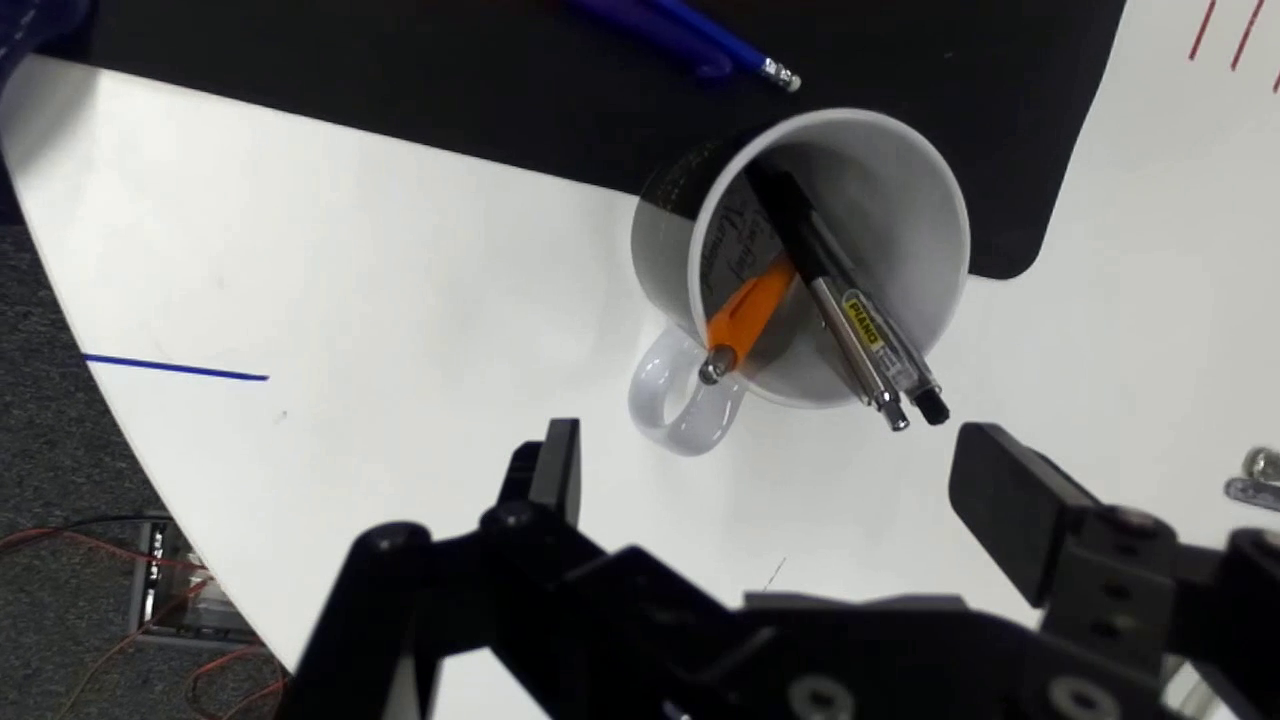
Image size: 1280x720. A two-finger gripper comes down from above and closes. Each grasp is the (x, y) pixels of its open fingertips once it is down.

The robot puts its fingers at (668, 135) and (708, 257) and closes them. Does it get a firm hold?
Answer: No

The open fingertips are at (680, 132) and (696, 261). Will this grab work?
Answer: No

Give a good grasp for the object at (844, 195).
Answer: [[610, 215], [745, 237]]

